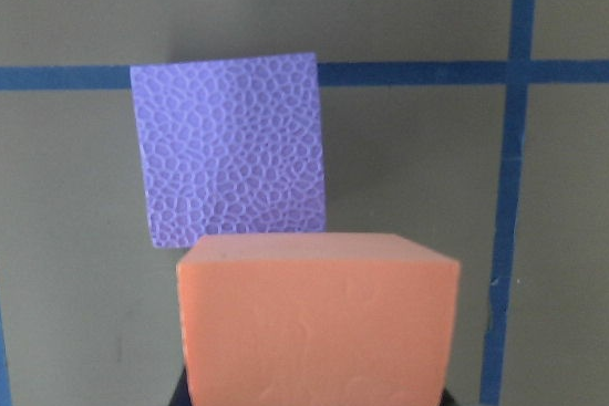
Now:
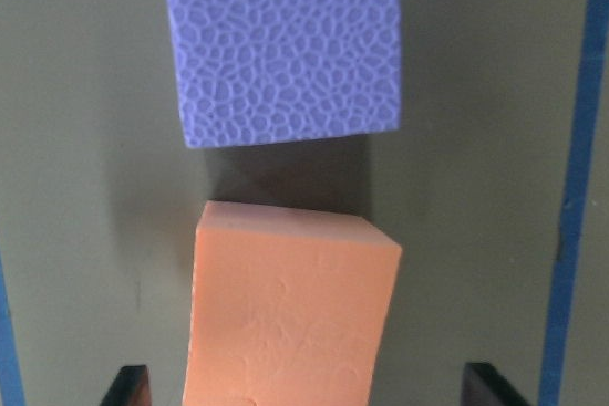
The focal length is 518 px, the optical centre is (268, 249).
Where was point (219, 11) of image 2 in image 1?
[180, 146]
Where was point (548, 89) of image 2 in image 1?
[475, 184]
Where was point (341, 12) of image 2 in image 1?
[276, 148]
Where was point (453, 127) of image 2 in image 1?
[393, 215]
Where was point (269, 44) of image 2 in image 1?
[219, 171]
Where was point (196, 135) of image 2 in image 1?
[161, 238]
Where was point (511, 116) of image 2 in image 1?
[443, 207]
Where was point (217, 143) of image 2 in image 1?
[178, 244]
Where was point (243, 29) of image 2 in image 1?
[198, 159]
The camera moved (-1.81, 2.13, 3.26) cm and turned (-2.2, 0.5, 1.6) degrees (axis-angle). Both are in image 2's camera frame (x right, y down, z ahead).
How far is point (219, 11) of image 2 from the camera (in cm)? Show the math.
In image 1: (180, 146)
Lens distortion: small
Without the rotation = (180, 146) rotated by (2.2, -0.5, -1.6) degrees = (171, 128)
Shift in y = 128 - 11 = 117 px
Pixels from centre = 128 - 249 = -121 px
Depth = (focal length * move down - pixels from centre * move ahead) / shift = (518 * 2.13 - (-121) * 3.26) / 117 = (1103.34 - (-394.46)) / 117 = 1497.8 / 117 = 12.8 cm
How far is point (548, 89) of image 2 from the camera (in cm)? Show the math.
In image 1: (475, 184)
Lens distortion: small
Without the rotation = (475, 184) rotated by (2.2, -0.5, -1.6) degrees = (469, 158)
Shift in x = 469 - 548 = -79 px
Pixels from centre = 469 - 268 = 201 px
Depth = (focal length * move right - pixels from centre * move ahead) / shift = (518 * (-1.81) - 201 * 3.26) / (-79) = (-937.58 - 655.26) / (-79) = -1592.84 / (-79) = 20.2 cm
